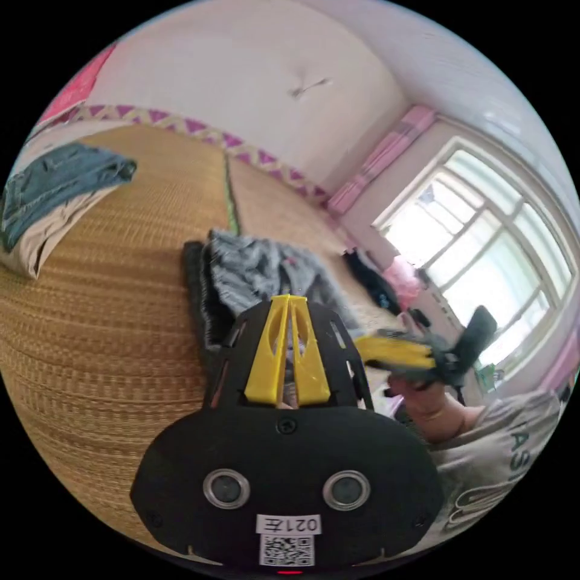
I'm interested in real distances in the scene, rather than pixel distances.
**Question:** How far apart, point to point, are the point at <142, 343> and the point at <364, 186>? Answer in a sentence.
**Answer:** The straight-line distance between the point at <142, 343> and the point at <364, 186> is 11 feet.

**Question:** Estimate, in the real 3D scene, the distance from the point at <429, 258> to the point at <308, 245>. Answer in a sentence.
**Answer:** The direct distance between the point at <429, 258> and the point at <308, 245> works out to 7 feet.

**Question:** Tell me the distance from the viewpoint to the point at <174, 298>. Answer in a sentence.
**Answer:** The depth at the point at <174, 298> is 1 foot.

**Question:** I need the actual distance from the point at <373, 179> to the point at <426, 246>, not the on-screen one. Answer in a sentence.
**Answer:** The distance of the point at <373, 179> from the point at <426, 246> is about 5 feet.

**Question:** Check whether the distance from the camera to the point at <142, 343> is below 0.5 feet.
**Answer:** no

